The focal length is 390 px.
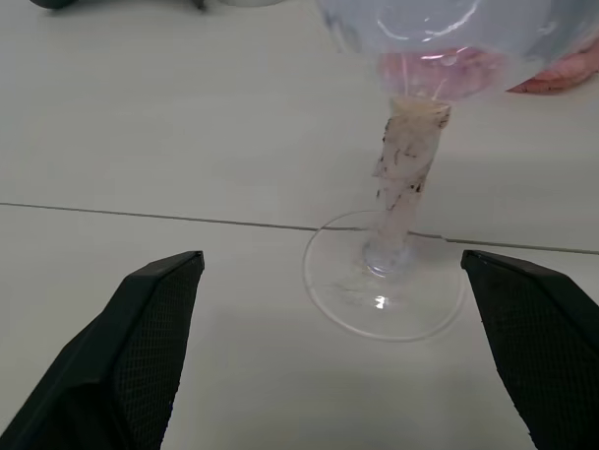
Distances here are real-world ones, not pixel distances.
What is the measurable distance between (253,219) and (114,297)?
0.122m

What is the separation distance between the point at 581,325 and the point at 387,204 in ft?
0.268

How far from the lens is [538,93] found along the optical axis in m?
0.285

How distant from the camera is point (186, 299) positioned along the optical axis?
0.087 m

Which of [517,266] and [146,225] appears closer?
[517,266]

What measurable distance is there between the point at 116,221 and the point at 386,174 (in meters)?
0.133

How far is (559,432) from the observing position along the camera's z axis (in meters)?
0.066

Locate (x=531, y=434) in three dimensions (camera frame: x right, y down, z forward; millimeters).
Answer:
(43, 39, 72)

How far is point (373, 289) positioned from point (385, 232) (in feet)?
0.082

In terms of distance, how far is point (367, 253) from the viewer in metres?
0.176

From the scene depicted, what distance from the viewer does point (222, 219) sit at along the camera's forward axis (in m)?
0.190

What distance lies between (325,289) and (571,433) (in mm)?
105

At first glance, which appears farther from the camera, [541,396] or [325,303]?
[325,303]

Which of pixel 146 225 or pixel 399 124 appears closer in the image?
pixel 399 124

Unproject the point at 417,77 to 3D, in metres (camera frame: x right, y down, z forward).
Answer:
(0.029, -0.037, 0.097)

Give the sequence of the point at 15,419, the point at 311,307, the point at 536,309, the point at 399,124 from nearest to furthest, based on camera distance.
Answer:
the point at 15,419
the point at 536,309
the point at 399,124
the point at 311,307

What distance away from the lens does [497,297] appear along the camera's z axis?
3.44 inches

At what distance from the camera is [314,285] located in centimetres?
16.4

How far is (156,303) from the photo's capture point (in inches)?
2.79

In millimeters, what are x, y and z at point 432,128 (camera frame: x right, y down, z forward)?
(38, -27, 111)

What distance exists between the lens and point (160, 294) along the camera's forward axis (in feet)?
0.239

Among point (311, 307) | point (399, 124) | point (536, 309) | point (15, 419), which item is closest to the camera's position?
point (15, 419)

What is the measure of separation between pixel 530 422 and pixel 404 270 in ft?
0.320
